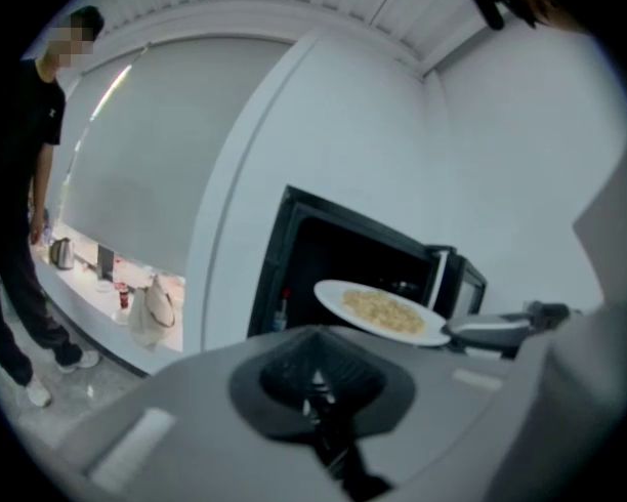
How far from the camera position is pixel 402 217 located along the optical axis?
0.673 m

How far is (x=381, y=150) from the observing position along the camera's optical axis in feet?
2.087

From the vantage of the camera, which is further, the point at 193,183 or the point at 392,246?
the point at 193,183

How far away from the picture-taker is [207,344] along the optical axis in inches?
20.92

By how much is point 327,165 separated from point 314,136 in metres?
0.146

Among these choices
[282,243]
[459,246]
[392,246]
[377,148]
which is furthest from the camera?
[377,148]

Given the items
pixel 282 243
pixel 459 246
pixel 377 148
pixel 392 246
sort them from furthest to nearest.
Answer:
1. pixel 377 148
2. pixel 459 246
3. pixel 392 246
4. pixel 282 243

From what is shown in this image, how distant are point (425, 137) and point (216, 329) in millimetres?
1508

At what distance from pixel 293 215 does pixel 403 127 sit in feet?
3.146

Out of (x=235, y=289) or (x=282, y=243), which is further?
(x=235, y=289)

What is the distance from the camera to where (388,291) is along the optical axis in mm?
351

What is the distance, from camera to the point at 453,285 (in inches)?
9.89

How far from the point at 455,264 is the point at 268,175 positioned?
642 millimetres

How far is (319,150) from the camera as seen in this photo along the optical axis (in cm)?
58.0

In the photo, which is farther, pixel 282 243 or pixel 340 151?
pixel 340 151

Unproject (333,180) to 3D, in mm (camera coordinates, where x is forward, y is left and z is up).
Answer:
(597, -81, 288)

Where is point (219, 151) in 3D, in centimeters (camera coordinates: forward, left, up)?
(59.7, 44.7, 47.4)

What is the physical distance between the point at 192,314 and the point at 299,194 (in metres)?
0.647

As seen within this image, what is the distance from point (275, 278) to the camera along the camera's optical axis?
0.208 meters

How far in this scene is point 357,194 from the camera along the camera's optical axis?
62.0 cm

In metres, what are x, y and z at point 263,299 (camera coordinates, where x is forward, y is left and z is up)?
(0.208, 0.070, -0.069)

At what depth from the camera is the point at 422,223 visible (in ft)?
2.300

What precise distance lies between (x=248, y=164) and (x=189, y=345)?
2.625ft
